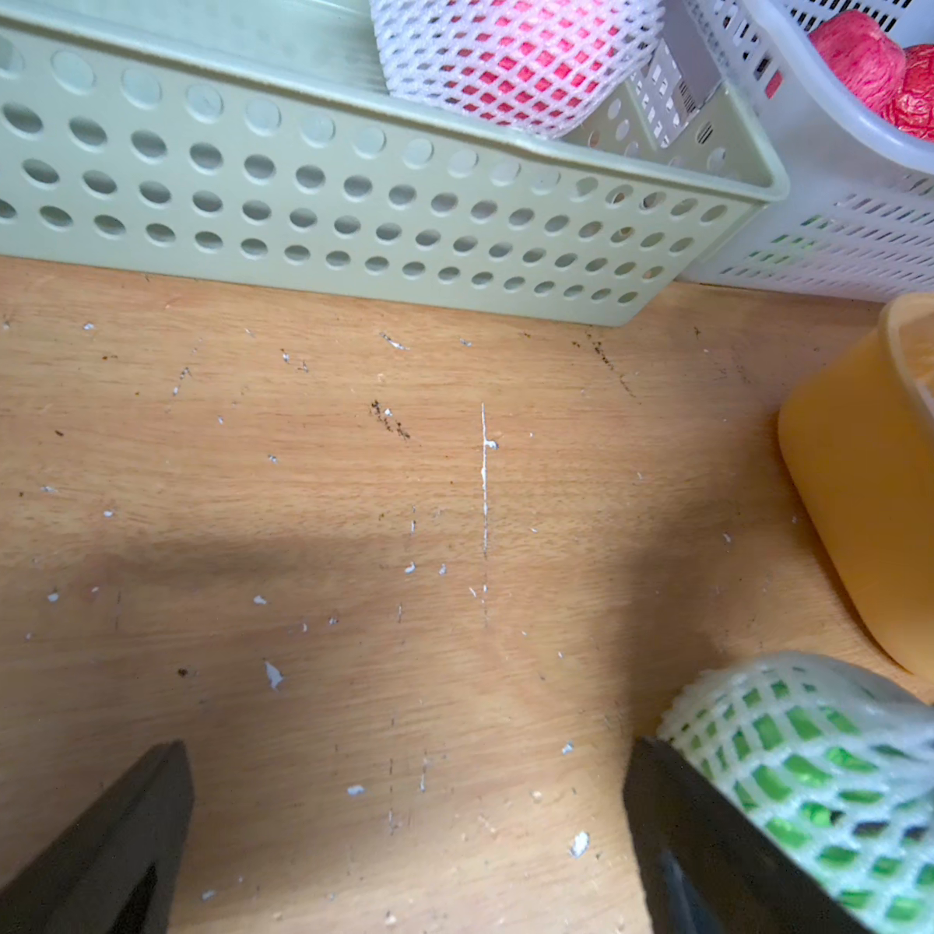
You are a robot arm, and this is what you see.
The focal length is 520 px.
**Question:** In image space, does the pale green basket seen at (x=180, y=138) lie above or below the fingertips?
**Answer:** above

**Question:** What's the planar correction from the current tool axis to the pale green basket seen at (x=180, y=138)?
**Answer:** 5.9cm left, then 10.0cm up

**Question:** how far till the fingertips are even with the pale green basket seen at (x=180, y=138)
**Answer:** 10.4cm

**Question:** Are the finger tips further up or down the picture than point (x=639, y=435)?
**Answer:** down

